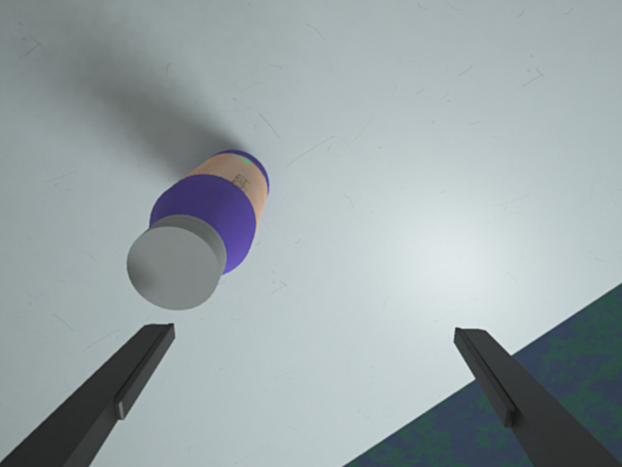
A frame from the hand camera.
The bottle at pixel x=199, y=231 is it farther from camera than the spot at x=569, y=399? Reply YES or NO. NO
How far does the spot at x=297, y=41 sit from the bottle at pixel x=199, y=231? ~143mm
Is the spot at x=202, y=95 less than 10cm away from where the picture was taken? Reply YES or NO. NO
